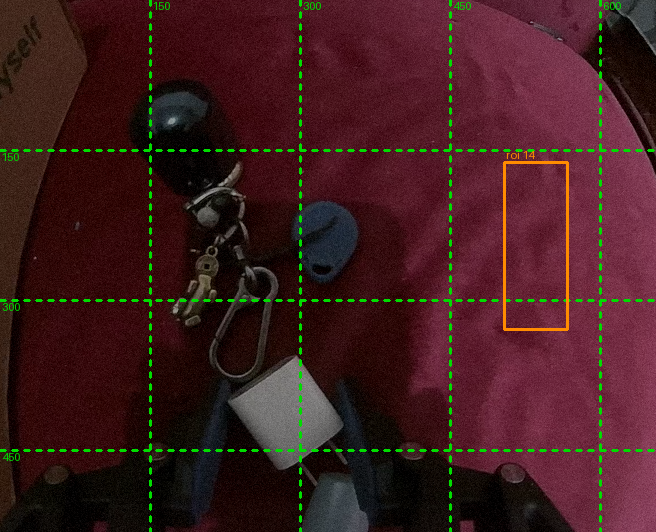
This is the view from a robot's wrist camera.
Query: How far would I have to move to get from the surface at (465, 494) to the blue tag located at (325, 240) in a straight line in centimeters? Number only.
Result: 10.2
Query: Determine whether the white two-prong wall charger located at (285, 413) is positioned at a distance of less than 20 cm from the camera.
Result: yes
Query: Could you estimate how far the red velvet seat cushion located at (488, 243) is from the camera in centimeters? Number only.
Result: 15.3
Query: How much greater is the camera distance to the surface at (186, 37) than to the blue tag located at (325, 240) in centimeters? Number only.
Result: 3.8
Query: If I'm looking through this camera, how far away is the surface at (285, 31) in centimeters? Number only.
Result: 18.3
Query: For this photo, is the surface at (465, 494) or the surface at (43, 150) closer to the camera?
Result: surface at (465, 494)
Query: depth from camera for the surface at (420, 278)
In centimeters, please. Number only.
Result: 14.3
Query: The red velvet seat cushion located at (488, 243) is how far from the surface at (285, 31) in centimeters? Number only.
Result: 17.2
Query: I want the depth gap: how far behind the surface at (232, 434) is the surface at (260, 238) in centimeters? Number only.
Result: 2.4
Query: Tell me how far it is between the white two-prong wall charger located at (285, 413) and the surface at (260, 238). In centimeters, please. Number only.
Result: 7.0
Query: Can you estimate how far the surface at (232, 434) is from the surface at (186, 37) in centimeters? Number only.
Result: 22.8
